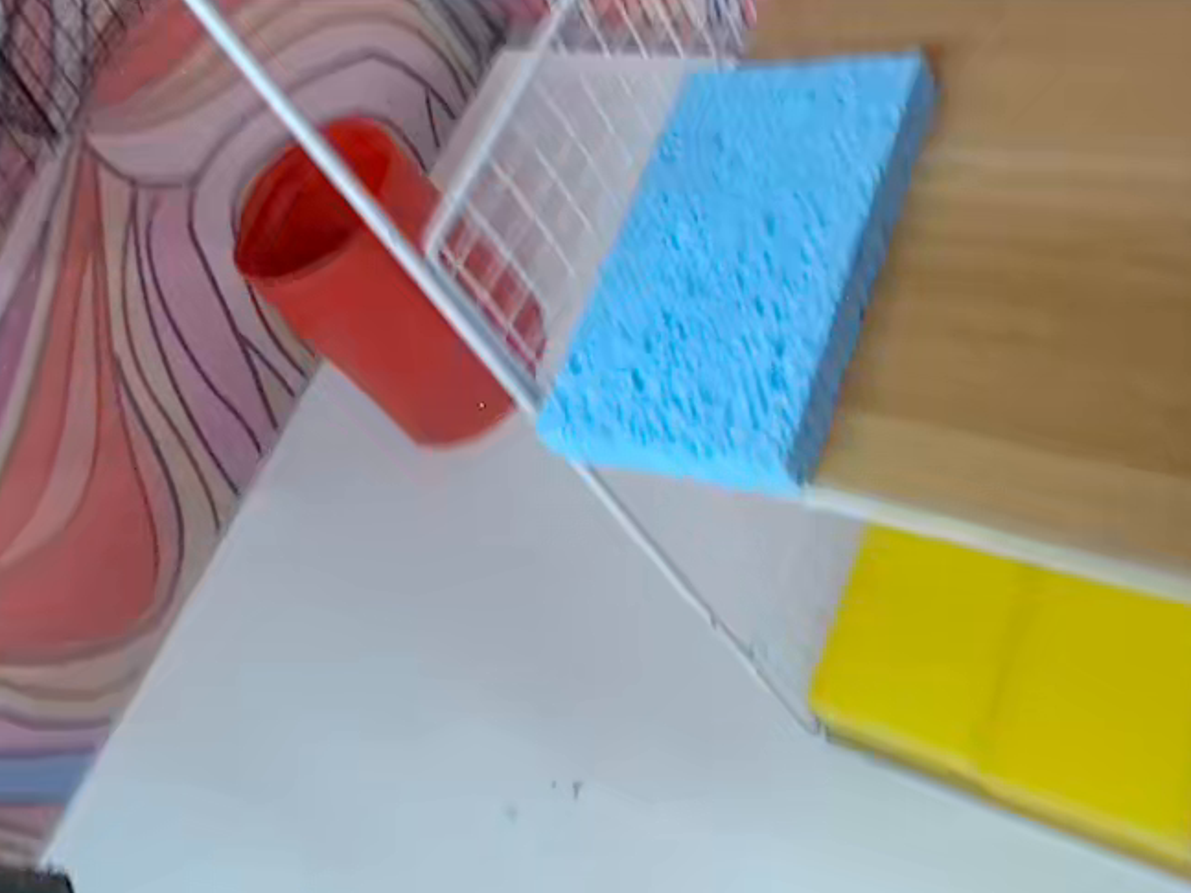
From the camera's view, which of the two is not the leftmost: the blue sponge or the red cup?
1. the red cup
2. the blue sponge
2.

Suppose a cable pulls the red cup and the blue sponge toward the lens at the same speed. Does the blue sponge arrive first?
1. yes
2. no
1.

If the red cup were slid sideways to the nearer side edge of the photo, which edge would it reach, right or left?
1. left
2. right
1.

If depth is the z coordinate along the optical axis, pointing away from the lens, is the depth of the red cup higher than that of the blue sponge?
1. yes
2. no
1.

